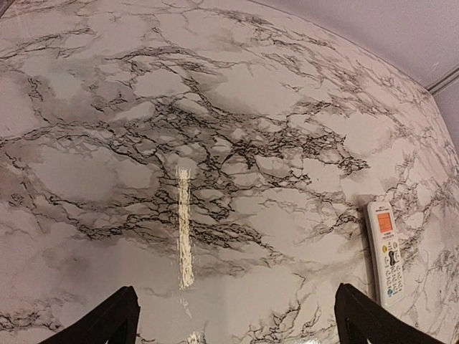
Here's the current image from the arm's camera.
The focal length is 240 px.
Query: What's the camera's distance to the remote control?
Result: 23.4 cm
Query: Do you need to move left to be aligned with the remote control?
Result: No
